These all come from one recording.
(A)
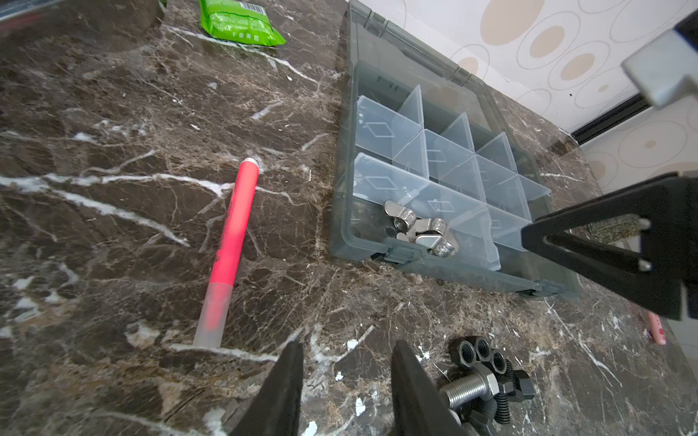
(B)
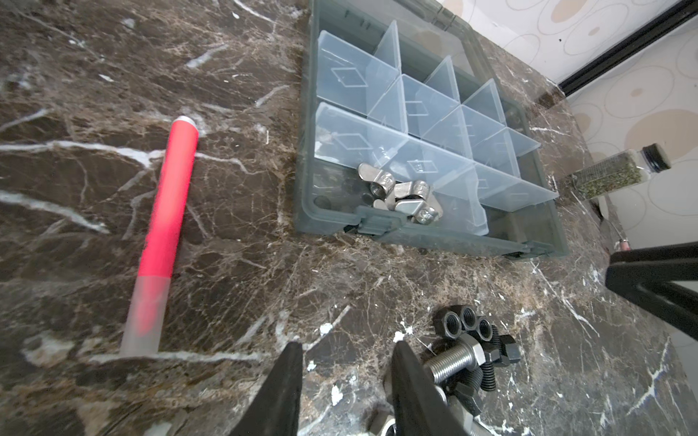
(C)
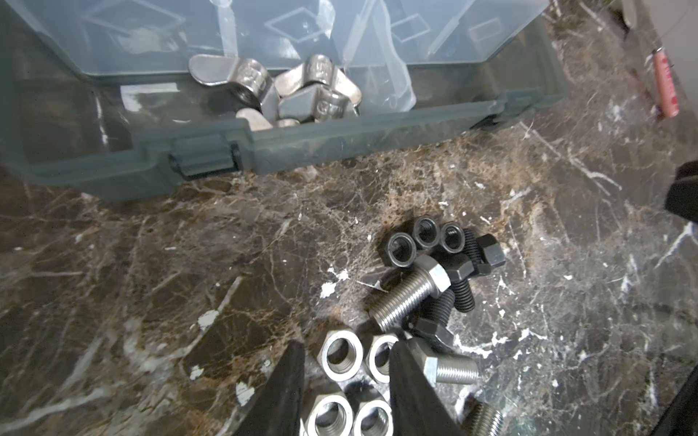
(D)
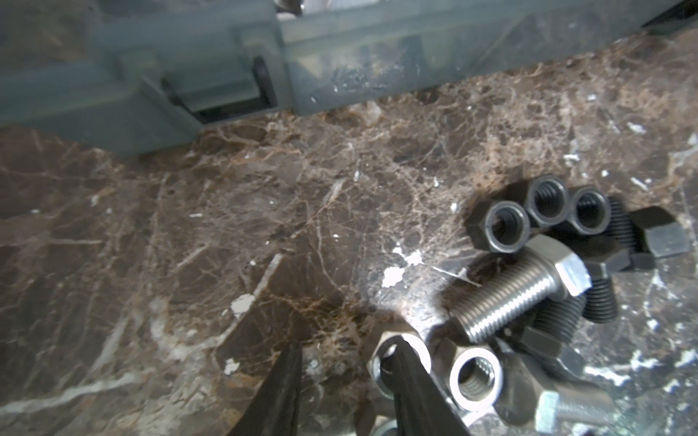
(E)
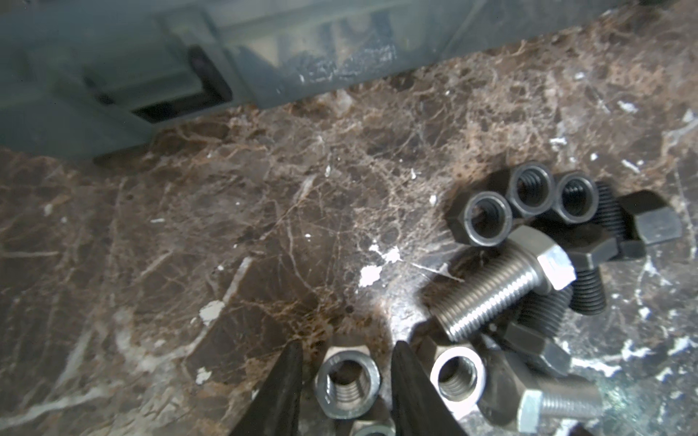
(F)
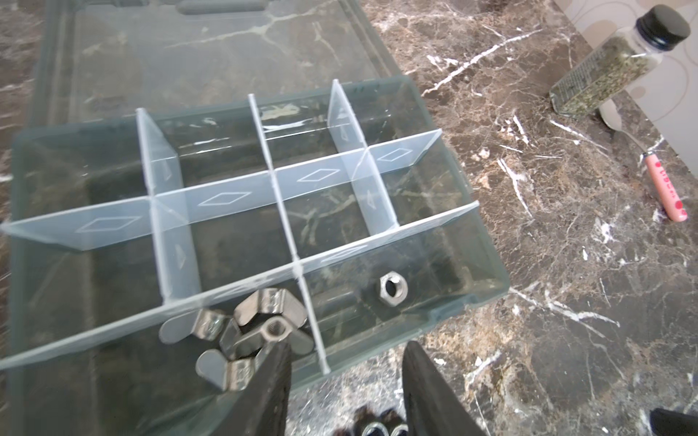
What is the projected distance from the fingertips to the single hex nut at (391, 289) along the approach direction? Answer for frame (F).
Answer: 103 mm.
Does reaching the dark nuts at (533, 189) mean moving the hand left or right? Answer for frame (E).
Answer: Right.
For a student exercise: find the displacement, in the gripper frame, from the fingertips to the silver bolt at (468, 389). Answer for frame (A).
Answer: Right 104 mm, down 128 mm, forward 62 mm.
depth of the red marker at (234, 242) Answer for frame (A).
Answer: 175 mm.
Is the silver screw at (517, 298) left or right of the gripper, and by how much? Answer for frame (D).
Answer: Right 68 mm.
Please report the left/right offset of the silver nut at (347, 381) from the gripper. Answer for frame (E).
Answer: Right 1 mm.
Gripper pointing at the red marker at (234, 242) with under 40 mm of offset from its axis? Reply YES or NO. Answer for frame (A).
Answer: NO.
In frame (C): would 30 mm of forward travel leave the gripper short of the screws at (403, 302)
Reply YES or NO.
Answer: YES.
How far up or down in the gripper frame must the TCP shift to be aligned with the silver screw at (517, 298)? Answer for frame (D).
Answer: Up 18 mm.
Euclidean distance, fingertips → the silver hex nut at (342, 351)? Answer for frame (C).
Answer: 53 mm.
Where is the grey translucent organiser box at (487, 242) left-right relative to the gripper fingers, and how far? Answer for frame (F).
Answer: Right 113 mm.
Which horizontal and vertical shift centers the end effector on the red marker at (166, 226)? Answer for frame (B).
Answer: Left 101 mm, up 21 mm.
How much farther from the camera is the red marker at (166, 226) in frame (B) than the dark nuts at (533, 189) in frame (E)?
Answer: 34 mm.
